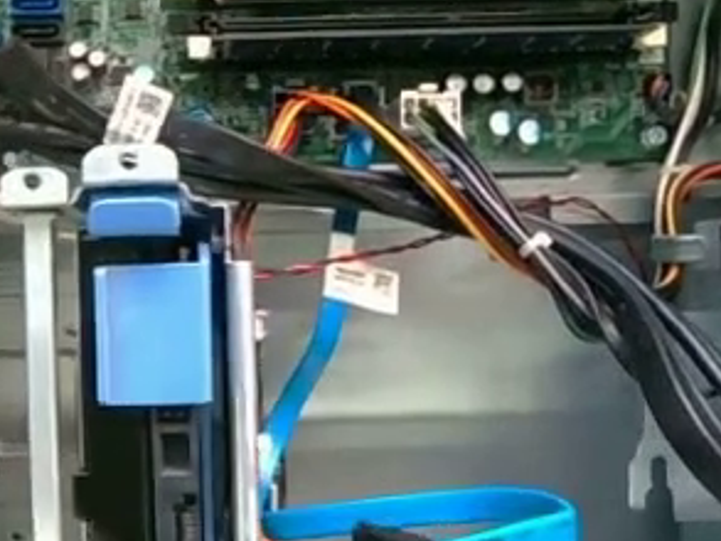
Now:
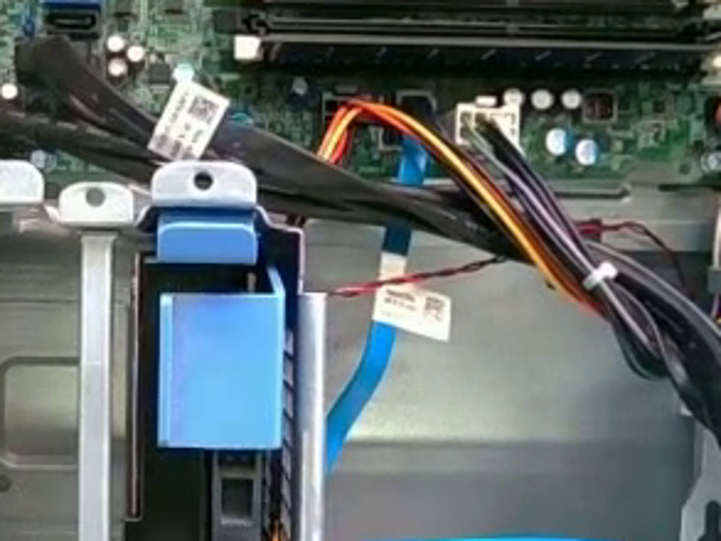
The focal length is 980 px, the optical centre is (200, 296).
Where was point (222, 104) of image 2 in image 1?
[167, 98]
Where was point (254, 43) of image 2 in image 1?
[206, 42]
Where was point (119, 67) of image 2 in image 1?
[82, 72]
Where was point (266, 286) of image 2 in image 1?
[194, 256]
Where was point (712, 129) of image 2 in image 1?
[649, 105]
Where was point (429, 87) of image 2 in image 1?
[375, 77]
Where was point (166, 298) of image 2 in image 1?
[99, 271]
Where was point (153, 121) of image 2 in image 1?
[106, 118]
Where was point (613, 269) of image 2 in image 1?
[548, 238]
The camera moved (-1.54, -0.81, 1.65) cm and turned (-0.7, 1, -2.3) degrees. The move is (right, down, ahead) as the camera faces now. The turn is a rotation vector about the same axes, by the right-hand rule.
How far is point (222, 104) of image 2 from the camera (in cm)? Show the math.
Match in image 1: (167, 98)
Lens distortion: small
Without the rotation = (167, 98) rotated by (0.7, -1, 2.3) degrees = (158, 84)
Parallax in x = 158 - 222 = -64 px
Pixels from centre = 158 - 200 = -42 px
Depth = (focal length · move right - pixels from centre · move ahead) / parallax = (980 · (-1.54) - (-42) · 1.65) / (-64) = (-1509.2 - (-69.3)) / (-64) = -1439.9 / (-64) = 22.5 cm
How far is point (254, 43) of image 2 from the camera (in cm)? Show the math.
Match in image 1: (206, 42)
Lens distortion: small
Without the rotation = (206, 42) rotated by (0.7, -1, 2.3) degrees = (199, 29)
Parallax in x = 199 - 254 = -55 px
Pixels from centre = 199 - 200 = -1 px
Depth = (focal length · move right - pixels from centre · move ahead) / parallax = (980 · (-1.54) - (-1) · 1.65) / (-55) = (-1509.2 - (-1.65)) / (-55) = -1507.55 / (-55) = 27.4 cm
